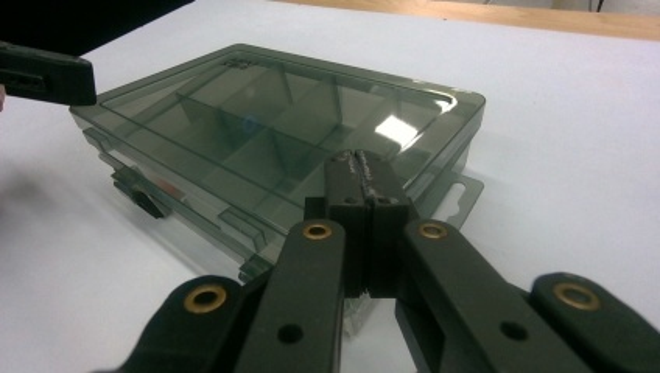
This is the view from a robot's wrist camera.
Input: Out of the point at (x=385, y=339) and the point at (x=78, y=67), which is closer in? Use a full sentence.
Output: The nearer to the camera, of the point at (x=385, y=339) and the point at (x=78, y=67), is the point at (x=385, y=339).
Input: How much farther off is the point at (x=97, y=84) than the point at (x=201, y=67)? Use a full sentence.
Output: The additional distance from the camera to the point at (x=97, y=84), beyond the point at (x=201, y=67), is 115 millimeters.
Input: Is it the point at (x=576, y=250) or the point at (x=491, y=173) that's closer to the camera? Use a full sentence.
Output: Comparing how far the point at (x=576, y=250) and the point at (x=491, y=173) are from the camera, the nearer is the point at (x=576, y=250).
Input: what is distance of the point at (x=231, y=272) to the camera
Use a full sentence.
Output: The point at (x=231, y=272) has a depth from the camera of 180 millimeters.
